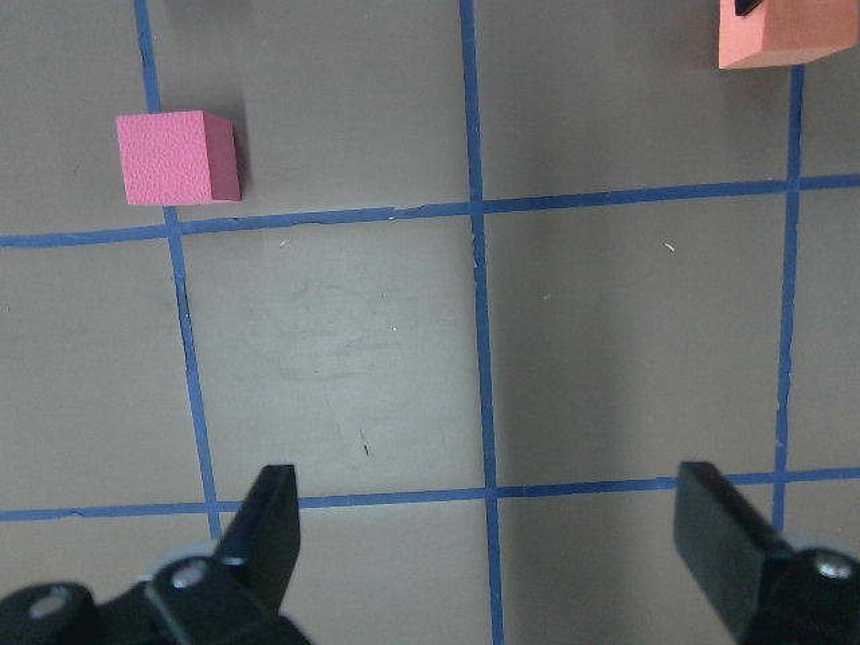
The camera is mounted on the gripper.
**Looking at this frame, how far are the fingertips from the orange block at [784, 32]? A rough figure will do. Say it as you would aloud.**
thirty-seven centimetres

